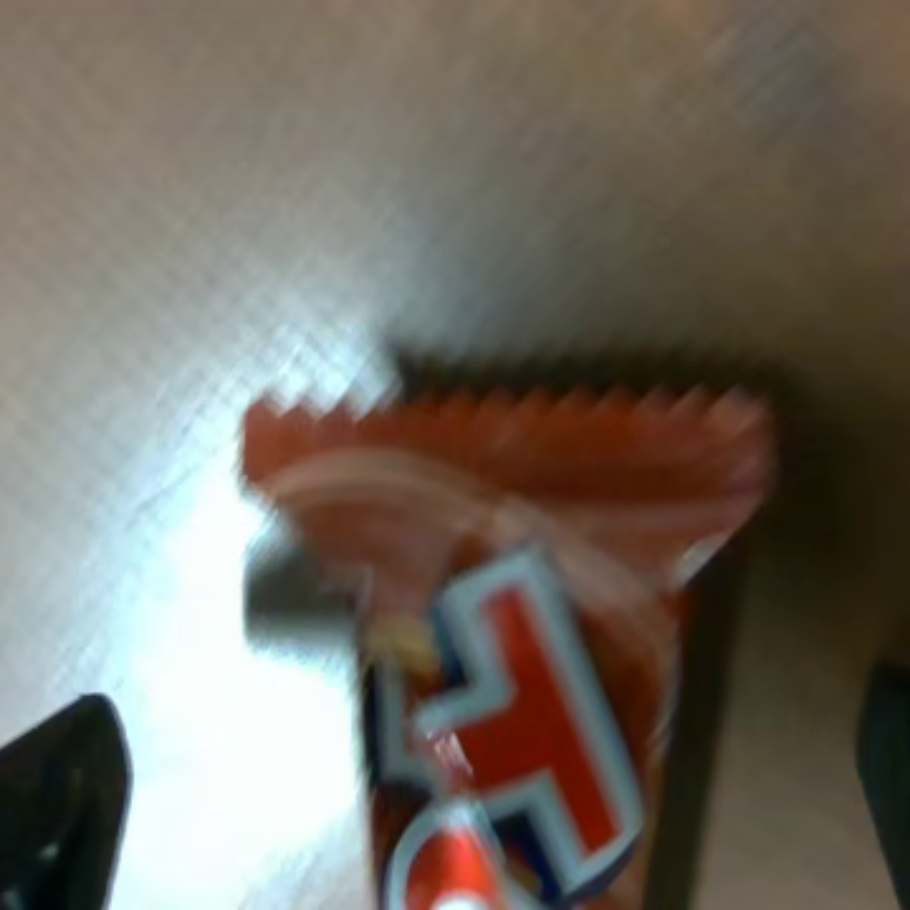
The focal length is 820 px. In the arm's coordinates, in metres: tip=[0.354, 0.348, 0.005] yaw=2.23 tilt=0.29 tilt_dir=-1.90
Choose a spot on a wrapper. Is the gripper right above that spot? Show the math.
Wrapper: pixel (516, 519)
Spot straight below the gripper: (471, 752)
Gap right in the picture ≈ 0.006 m
Gap up in the picture ≈ 0.029 m
Picture right, in the arm's axes = (cos(yaw), sin(yaw)) = (cos(2.23), sin(2.23)) = (-0.612, 0.790)
Picture up, in the arm's axes = (-sin(yaw), cos(yaw)) = (-0.790, -0.612)
Move = gap right · picture right + gap up · picture up = 0.006 · (-0.612, 0.790) + 0.029 · (-0.790, -0.612) = (-0.027, -0.013) m
Target = tip + move = (0.354, 0.348) + (-0.027, -0.013) = (0.327, 0.335) m
Distance to move = √((-0.027)² + (-0.013)²) = 0.030 m
Lined up (within 0.02 m)? 0.030 ≥ 0.02, so no
